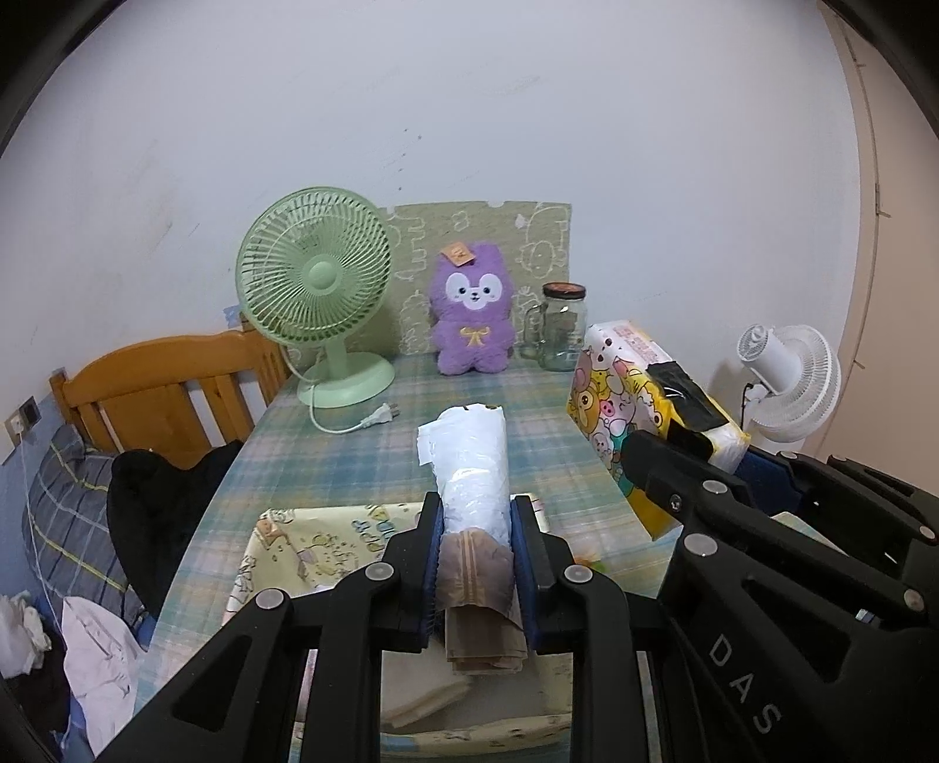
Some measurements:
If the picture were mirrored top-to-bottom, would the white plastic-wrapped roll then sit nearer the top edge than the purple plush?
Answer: yes
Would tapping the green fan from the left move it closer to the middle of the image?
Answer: yes
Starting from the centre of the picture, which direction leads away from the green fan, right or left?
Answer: right
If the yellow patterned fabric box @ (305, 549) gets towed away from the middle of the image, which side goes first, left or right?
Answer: left
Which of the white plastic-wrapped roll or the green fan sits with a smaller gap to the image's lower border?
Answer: the white plastic-wrapped roll
